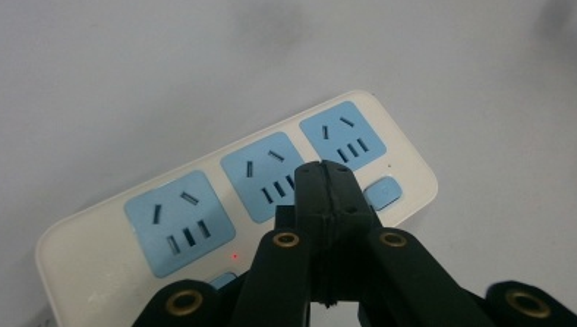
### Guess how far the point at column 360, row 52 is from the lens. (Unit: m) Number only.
0.227

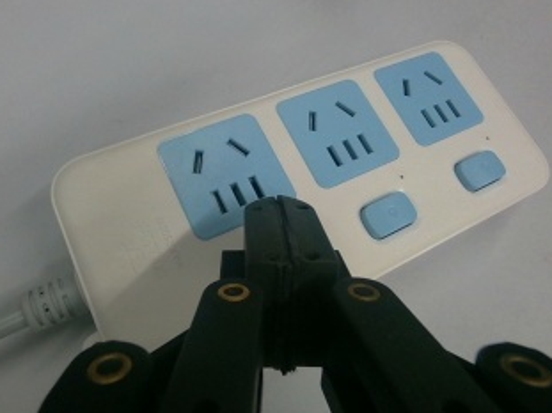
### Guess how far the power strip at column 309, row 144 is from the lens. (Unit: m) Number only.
0.130

